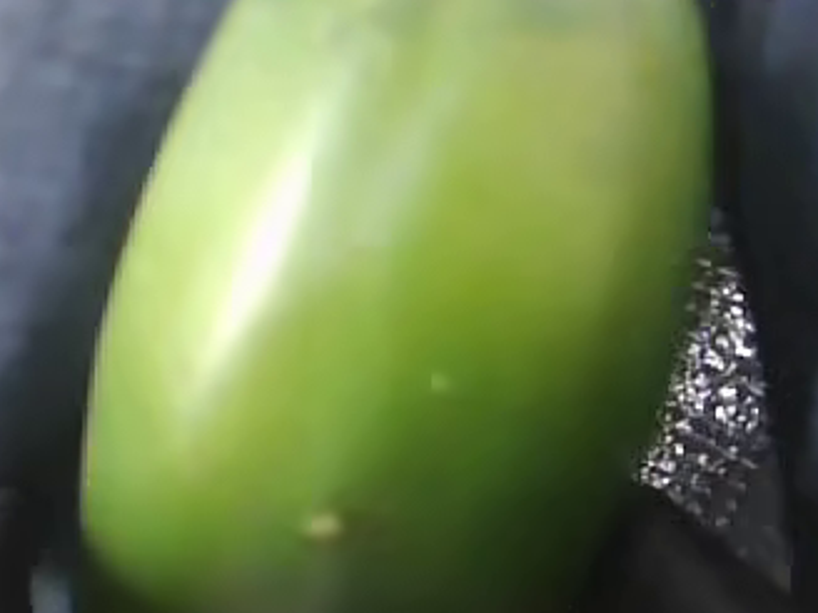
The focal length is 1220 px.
Lining the jaws up with the cucumber at 392,330 requires a translation of 0.2 inches right and 1.5 inches up.
